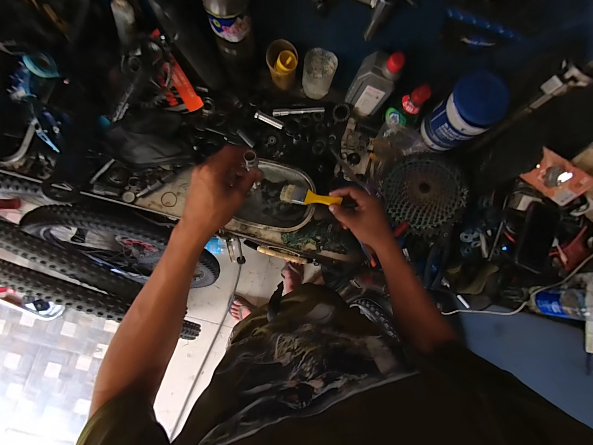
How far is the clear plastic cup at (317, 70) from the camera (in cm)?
58.7
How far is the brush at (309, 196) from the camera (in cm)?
54.6
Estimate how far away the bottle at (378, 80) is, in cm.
54.4
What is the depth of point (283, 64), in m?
0.534
